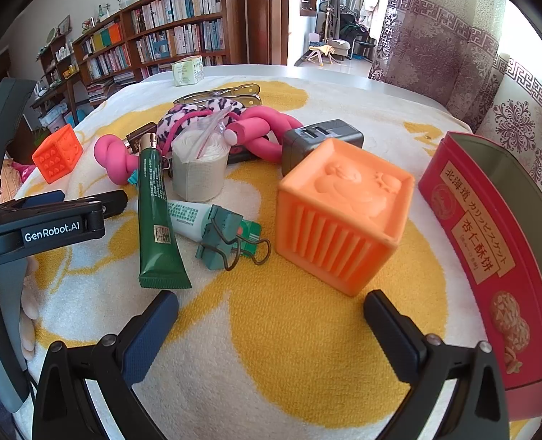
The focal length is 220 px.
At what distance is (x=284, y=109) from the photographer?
0.247 metres

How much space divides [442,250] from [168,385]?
7.75 inches

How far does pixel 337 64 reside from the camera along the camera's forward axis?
2.733 m

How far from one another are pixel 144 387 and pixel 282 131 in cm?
19.7

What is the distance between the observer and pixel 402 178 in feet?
0.325

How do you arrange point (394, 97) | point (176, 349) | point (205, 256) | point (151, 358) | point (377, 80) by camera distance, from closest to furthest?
point (151, 358) → point (176, 349) → point (205, 256) → point (394, 97) → point (377, 80)

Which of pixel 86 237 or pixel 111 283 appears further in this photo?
pixel 111 283

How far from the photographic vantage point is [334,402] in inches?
3.02

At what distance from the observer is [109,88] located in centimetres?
126.0

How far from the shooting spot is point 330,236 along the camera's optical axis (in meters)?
0.091

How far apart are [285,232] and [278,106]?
0.675ft

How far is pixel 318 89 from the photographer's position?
0.302 metres

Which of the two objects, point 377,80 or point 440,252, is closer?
point 440,252

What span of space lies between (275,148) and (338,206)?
0.097 meters

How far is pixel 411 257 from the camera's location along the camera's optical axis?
0.125 metres

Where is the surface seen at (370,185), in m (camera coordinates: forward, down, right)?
(0.097, -0.017, 0.048)

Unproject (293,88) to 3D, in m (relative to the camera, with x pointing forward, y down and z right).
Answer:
(0.298, -0.204, 0.035)

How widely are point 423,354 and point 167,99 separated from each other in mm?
413

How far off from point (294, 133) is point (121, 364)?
0.153 metres

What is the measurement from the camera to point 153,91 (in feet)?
1.101

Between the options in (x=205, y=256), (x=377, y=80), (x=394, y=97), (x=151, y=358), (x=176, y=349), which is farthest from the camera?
(x=377, y=80)

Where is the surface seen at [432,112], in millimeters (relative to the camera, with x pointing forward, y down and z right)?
(294, -204, 299)

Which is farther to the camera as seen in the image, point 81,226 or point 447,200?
point 447,200
